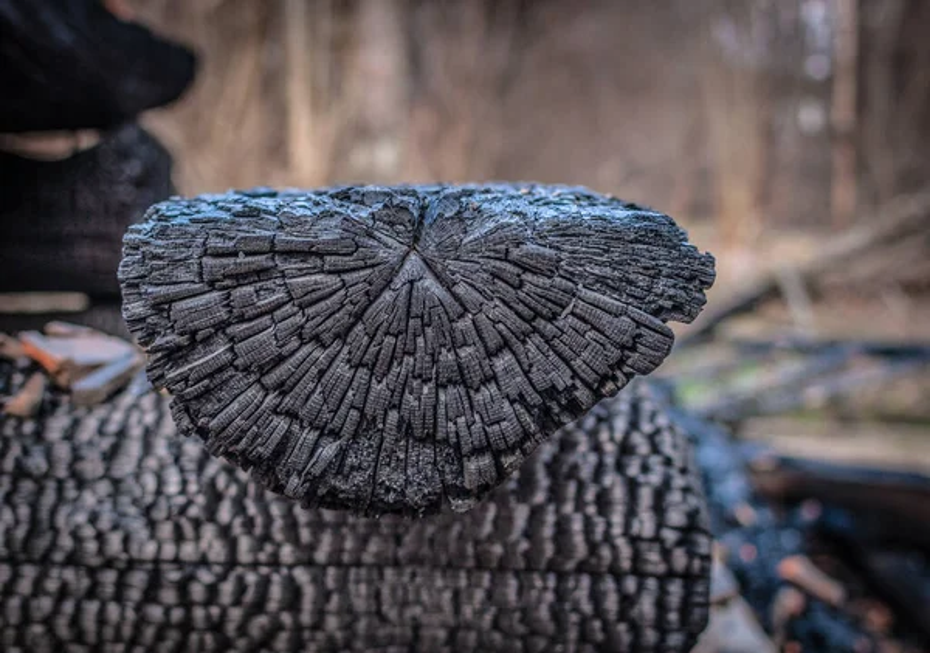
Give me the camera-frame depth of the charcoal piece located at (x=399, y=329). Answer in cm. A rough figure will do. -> Depth: 35 centimetres.
